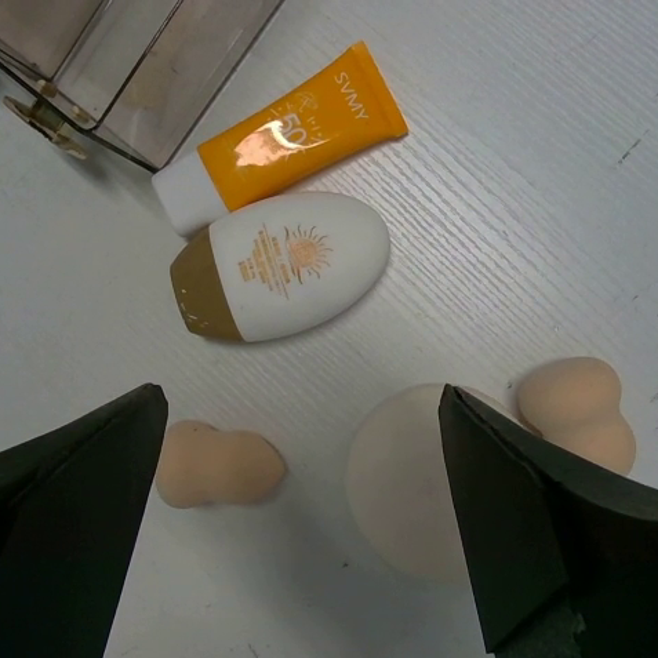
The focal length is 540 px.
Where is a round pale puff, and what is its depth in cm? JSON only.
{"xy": [396, 475], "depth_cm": 25.1}
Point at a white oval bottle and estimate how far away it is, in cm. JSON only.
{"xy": [273, 269], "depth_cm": 23.4}
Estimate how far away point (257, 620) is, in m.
0.264
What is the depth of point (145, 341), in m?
0.272
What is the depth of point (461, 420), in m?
0.132
